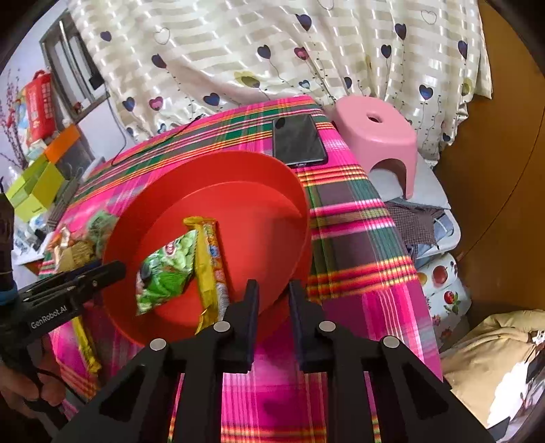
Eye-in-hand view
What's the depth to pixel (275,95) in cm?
47.1 centimeters
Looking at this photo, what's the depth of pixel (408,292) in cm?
14.9 centimeters
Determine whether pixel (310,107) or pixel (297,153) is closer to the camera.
pixel (297,153)
